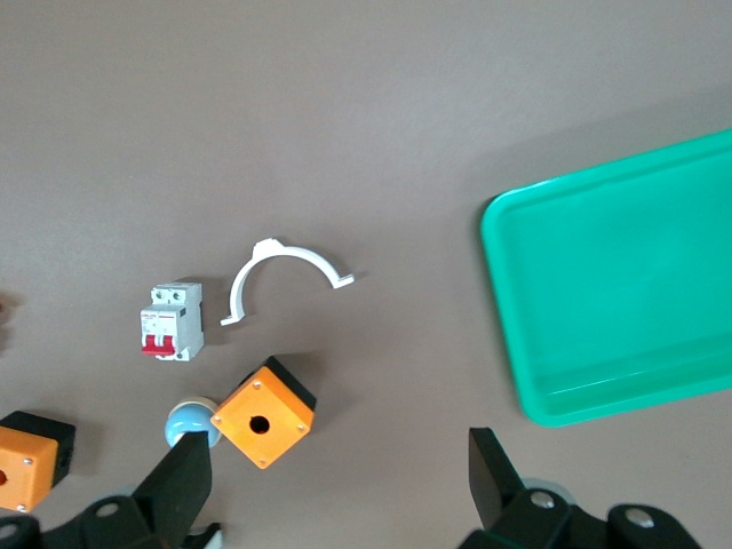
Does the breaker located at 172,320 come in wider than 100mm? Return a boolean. False
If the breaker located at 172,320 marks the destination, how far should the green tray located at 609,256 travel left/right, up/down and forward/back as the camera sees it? 445mm to the left, 64mm down and 31mm back
